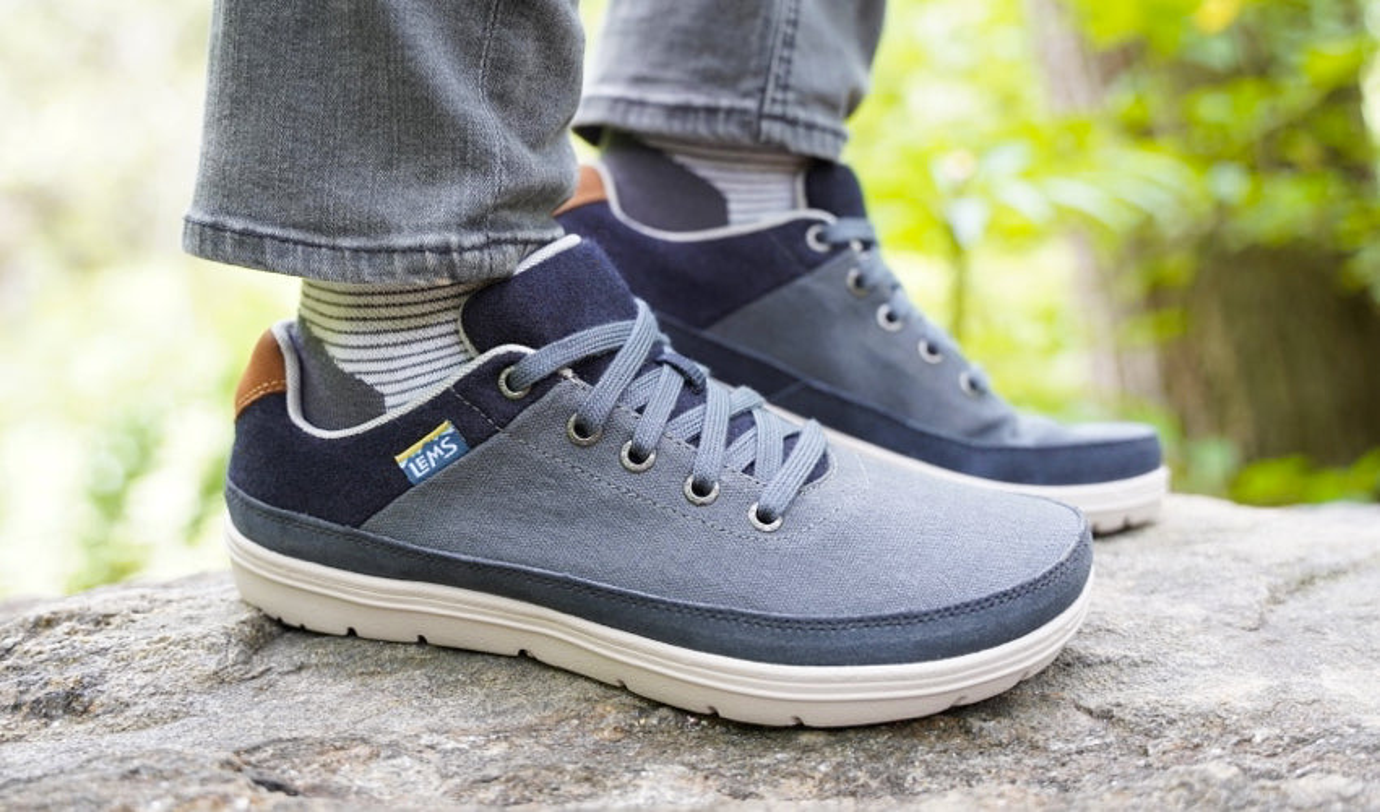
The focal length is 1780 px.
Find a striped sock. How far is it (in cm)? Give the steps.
Pixel: (377, 345)
Edges: (306, 366), (458, 322)
Size in pixels = sqrt((458 - 306)**2 + (366 - 322)**2) = 158 px
Physical size ~ 5.6 cm
Depth = focal length * physical size / size in pixels = 1780 * 5.6 / 158 = 63.1 cm
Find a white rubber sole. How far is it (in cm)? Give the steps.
Pixel: (629, 650)
Edges: (239, 585), (1038, 669)
Size in pixels = sqrt((1038 - 239)**2 + (669 - 585)**2) = 803 px
Physical size ~ 27.3 cm
Depth = focal length * physical size / size in pixels = 1780 * 27.3 / 803 = 60.5 cm
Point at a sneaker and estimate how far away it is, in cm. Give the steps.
Pixel: (642, 523)
Edges: (239, 439), (1083, 614)
Size in pixels = sqrt((1083 - 239)**2 + (614 - 439)**2) = 862 px
Physical size ~ 29.7 cm
Depth = focal length * physical size / size in pixels = 1780 * 29.7 / 862 = 61.3 cm
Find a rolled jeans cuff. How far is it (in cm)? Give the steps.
Pixel: (364, 257)
Edges: (182, 247), (556, 237)
Size in pixels = sqrt((556 - 182)**2 + (247 - 237)**2) = 374 px
Physical size ~ 12.4 cm
Depth = focal length * physical size / size in pixels = 1780 * 12.4 / 374 = 59.0 cm
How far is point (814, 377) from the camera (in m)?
0.766
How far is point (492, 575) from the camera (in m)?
0.618
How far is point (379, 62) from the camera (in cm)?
57.4
